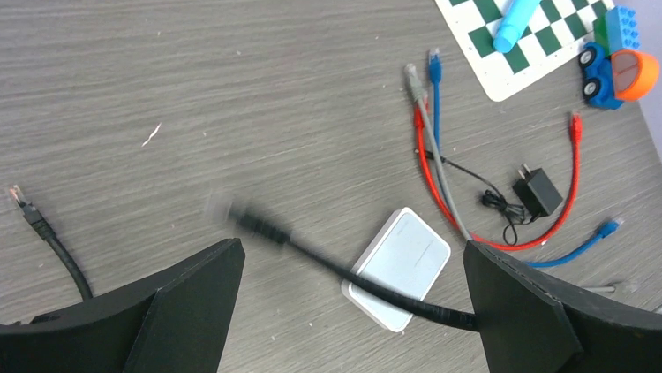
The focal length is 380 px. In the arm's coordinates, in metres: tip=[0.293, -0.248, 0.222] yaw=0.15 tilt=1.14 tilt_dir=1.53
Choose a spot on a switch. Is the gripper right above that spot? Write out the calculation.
Switch: at (400, 266)
Spot straight below the gripper: (267, 274)
Gap right in the image ≈ 0.122 m
Gap up in the image ≈ 0.008 m
Image right, in the arm's axes = (cos(yaw), sin(yaw)) = (cos(0.15), sin(0.15)) = (0.989, 0.149)
Image up, in the arm's axes = (-sin(yaw), cos(yaw)) = (-0.149, 0.989)
Move = gap right × image right + gap up × image up = 0.122 × (0.989, 0.149) + 0.008 × (-0.149, 0.989) = (0.119, 0.026) m
New position = tip + move = (0.293, -0.248) + (0.119, 0.026) = (0.412, -0.222) m
Distance to move = √(0.119² + 0.026²) = 0.122 m
Lined up (within 0.02 m)? 0.122 ≥ 0.02, so no
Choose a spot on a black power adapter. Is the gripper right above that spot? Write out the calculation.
Black power adapter: at (539, 192)
Spot straight below the gripper: (267, 274)
Gap right in the image ≈ 0.306 m
Gap up in the image ≈ 0.096 m
Image right, in the arm's axes = (cos(yaw), sin(yaw)) = (cos(0.15), sin(0.15)) = (0.989, 0.149)
Image up, in the arm's axes = (-sin(yaw), cos(yaw)) = (-0.149, 0.989)
Move = gap right × image right + gap up × image up = 0.306 × (0.989, 0.149) + 0.096 × (-0.149, 0.989) = (0.288, 0.141) m
New position = tip + move = (0.293, -0.248) + (0.288, 0.141) = (0.581, -0.107) m
Distance to move = √(0.288² + 0.141²) = 0.321 m
Lined up (within 0.02 m)? 0.321 ≥ 0.02, so no
